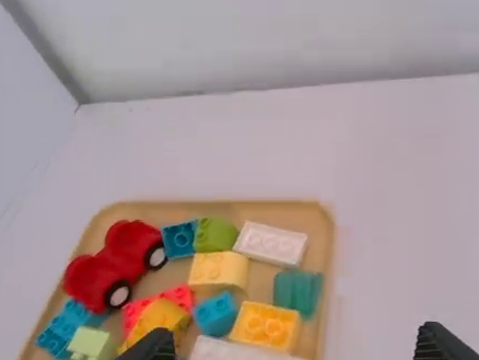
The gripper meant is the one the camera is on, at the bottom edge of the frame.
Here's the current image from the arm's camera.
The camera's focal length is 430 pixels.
- How far should the hand move laterally to line up with the wooden tray near 317,215 in millimetres? Use signs: + is right.
= 23
- Is the wooden tray near 317,215 beyond where the jaws end up after a 400mm advance along their pointing direction? Write 1 for yes and 0 for no.
= 0
